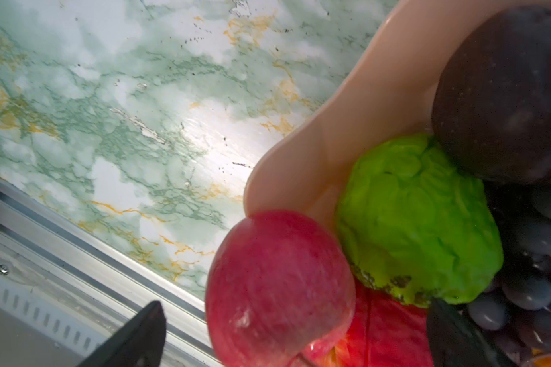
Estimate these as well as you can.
> If the items were numbered upward starting from the bottom of the picture, which of the pink-red apple at pixel 275,293 or the green fruit at pixel 417,219 gets the larger number?
Options: the pink-red apple | the green fruit
the green fruit
> Which side should I shove the peach bowl at pixel 367,95 from, right or left, so it slides out of the frame across the closer side edge?
Options: right | left
left
> After rotating the image a quarter turn to the left, would the green fruit at pixel 417,219 sit below or above the pink-red apple at pixel 275,293?
Options: below | above
above
> If you read the image row by row starting at the top edge, which of the green fruit at pixel 417,219 or the strawberry at pixel 383,352 comes up first?
Options: the strawberry | the green fruit
the green fruit
> Moving the center of a region of interest from the pink-red apple at pixel 275,293 over to the strawberry at pixel 383,352, is the horizontal move to the right or left?
Options: left | right
right
